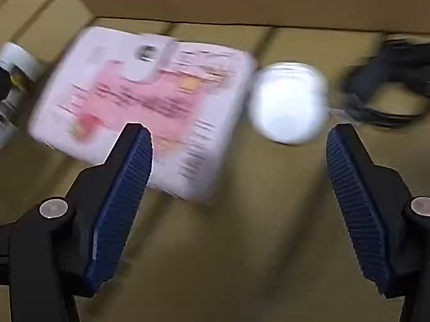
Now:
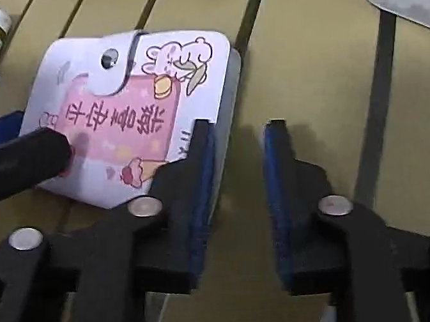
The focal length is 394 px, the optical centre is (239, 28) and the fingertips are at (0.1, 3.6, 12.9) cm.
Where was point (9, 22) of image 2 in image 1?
[38, 69]
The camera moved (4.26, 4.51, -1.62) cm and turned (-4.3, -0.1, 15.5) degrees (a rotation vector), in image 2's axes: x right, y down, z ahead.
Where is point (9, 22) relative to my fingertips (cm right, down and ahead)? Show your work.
Same point in image 1: (38, 69)
Lens distortion: too large to triangulate
Estimated depth ~ 23.8 cm
Right of the camera ~ -15.8 cm
Down from the camera ~ -0.4 cm
Offset = (right, down, depth) - fingertips = (-15.8, -0.4, 23.8) - (0.1, 3.6, 12.9) = (-15.9, -4.0, 10.9) cm
Is that point where the fingertips would close? no
